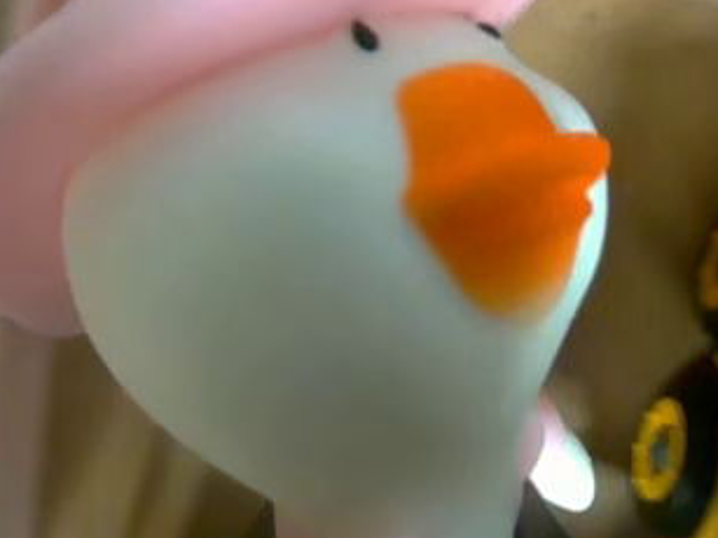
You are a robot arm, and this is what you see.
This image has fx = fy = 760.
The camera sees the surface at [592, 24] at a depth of 16.8 cm.
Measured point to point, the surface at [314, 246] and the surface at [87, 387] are 14.7 cm apart.
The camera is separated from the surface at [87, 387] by 19.7 cm.
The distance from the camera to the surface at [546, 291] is 7.1 cm.
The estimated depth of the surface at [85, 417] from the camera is 19.9 cm.
